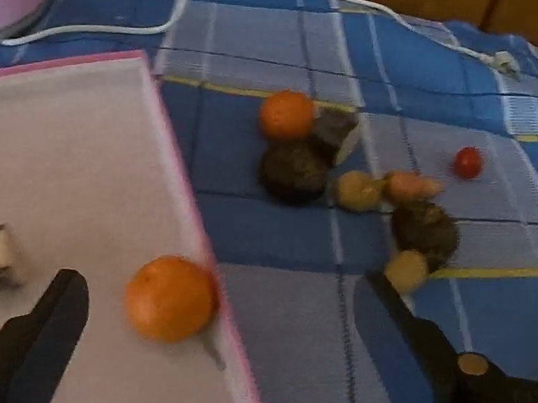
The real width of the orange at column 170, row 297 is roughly 4.1 cm.
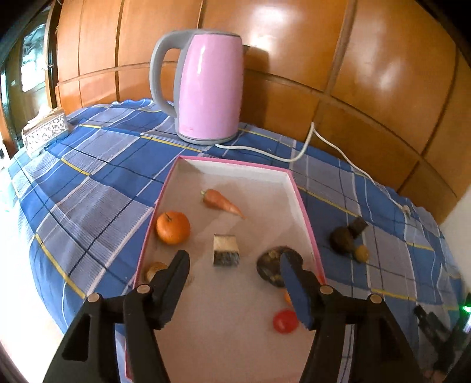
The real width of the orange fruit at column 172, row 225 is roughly 3.7 cm.
